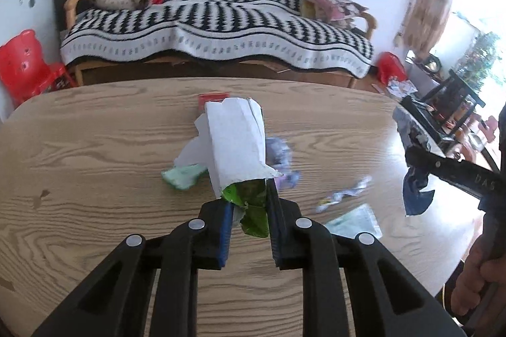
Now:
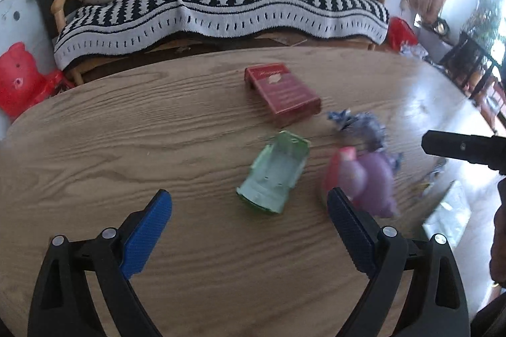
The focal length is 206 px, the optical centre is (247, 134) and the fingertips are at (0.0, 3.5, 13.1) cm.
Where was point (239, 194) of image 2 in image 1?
[163, 176]
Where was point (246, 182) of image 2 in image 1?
[171, 169]
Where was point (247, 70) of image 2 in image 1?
[199, 97]
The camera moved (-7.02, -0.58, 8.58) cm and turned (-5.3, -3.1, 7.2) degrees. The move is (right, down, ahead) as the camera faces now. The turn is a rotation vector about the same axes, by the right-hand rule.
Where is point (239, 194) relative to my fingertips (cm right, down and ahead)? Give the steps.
Same point in image 1: (163, 176)
Lens distortion: too large to triangulate
Estimated depth: about 13.9 cm
Right of the camera: about -0.5 cm
Down from the camera: about 4.2 cm
From the fingertips = (right, down, depth) - fingertips = (-0.5, 4.2, 13.9) - (0.0, 3.5, 13.1) = (-0.5, 0.7, 0.8) cm
Between the fingers? maybe
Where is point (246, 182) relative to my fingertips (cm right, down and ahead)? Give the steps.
Same point in image 1: (171, 169)
Lens distortion: too large to triangulate
Estimated depth: about 14.7 cm
Right of the camera = (x - centre x) * depth / focal length = (246 - 247) * 14.7 / 206 = -0.1 cm
Down from the camera = (y - centre y) * depth / focal length = (182 - 134) * 14.7 / 206 = 3.4 cm
From the fingertips = (right, down, depth) - fingertips = (-0.1, 3.4, 14.7) - (0.0, 3.5, 13.1) = (-0.1, -0.1, 1.6) cm
Between the fingers? no
